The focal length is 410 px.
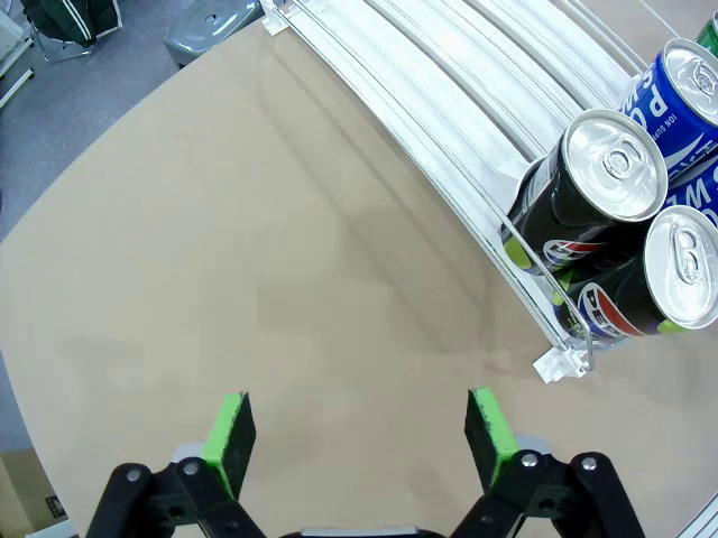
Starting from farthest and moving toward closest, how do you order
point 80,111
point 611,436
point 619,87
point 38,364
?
point 80,111, point 38,364, point 619,87, point 611,436

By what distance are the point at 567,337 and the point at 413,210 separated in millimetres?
133

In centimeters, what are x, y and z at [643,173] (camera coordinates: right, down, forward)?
(11.6, -4.1, 13.4)

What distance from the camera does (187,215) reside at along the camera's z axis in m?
0.29

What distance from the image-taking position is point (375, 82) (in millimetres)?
287

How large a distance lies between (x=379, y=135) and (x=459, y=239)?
0.10 m

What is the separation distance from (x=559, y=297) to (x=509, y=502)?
17.2 centimetres

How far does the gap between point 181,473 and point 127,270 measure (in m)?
0.26

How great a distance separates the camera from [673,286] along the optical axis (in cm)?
12.4

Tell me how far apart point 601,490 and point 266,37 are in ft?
1.26

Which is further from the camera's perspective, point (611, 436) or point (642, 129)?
point (611, 436)

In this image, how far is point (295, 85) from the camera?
0.989 feet

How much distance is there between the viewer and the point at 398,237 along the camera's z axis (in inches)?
10.60

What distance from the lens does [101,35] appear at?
1.49 metres

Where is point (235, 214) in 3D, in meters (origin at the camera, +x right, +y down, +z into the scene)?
(-0.093, -0.042, 0.286)

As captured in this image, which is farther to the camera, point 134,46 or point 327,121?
point 134,46

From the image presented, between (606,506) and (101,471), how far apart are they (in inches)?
14.02

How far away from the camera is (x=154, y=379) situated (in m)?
0.27

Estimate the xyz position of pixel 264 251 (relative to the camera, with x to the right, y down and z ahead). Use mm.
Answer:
(-68, -14, 278)

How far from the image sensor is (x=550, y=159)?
0.16 m

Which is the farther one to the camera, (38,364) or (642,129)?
(38,364)

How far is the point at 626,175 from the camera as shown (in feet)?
0.44

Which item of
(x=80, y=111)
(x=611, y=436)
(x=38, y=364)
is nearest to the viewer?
(x=611, y=436)
